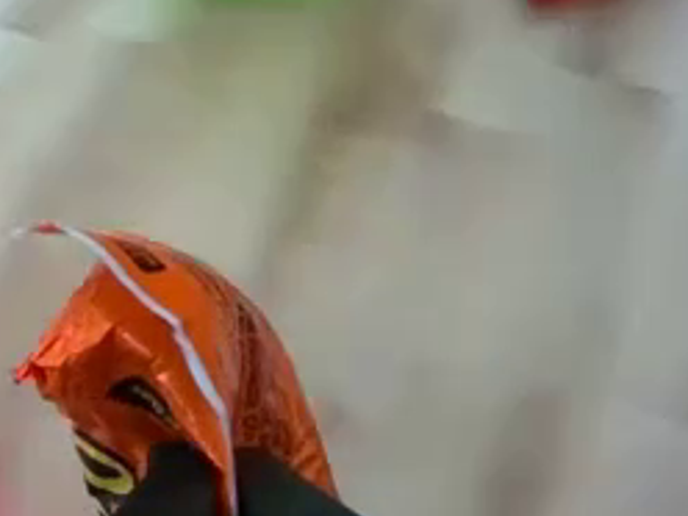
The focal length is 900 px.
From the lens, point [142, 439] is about 0.110 m away.
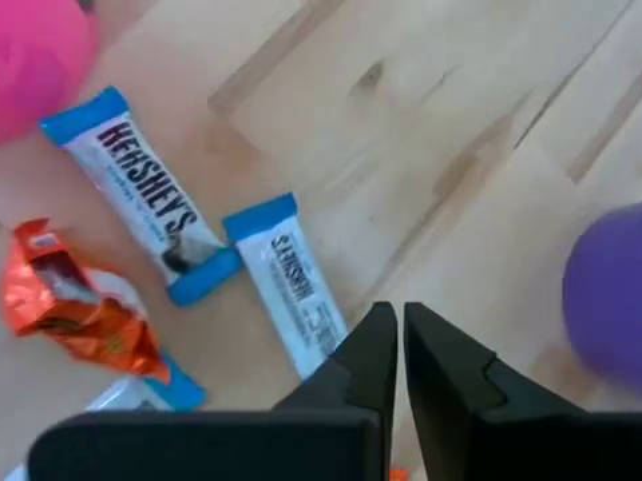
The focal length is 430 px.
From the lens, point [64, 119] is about 0.186 m away.
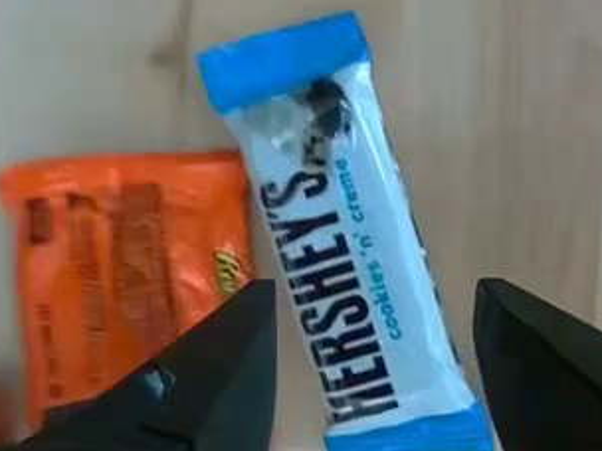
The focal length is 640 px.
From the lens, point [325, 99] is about 0.128 m away.
